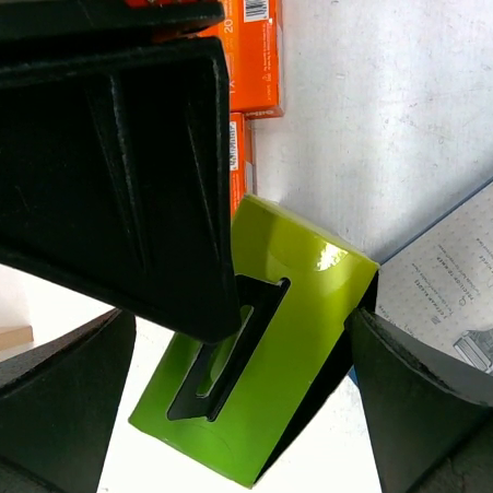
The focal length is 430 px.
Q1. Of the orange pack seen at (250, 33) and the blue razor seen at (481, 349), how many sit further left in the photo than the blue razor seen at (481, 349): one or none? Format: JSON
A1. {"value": "one"}

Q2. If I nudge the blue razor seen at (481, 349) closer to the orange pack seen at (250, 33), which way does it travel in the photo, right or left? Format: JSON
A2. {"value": "left"}

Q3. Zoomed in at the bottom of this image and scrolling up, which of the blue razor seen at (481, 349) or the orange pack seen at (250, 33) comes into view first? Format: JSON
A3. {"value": "the blue razor"}

